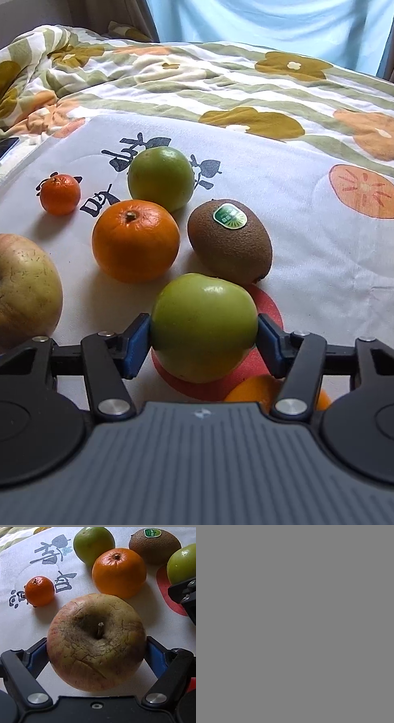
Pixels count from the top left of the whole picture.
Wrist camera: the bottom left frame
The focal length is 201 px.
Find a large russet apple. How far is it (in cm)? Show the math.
Location: (97, 641)
Edges: (48, 656), (144, 627)
Apparent size = √((144 − 48)² + (656 − 627)²) = 100 px
Actual size ≈ 6.3 cm
Distance from the camera = focal length × actual size / apparent size = 201 × 6.3 / 100 = 12.7 cm
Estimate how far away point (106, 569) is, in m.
0.198
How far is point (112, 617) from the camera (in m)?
0.125
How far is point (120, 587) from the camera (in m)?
0.198
